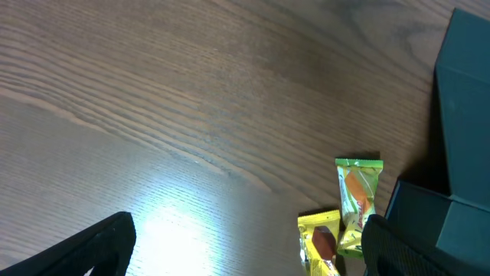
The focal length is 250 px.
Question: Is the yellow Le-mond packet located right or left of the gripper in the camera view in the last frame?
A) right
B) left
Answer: A) right

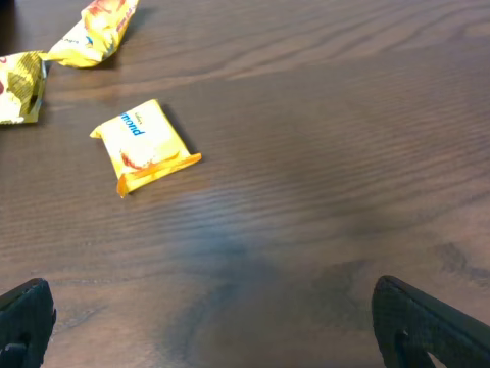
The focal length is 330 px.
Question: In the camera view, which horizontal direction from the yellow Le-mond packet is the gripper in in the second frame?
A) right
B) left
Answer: A) right

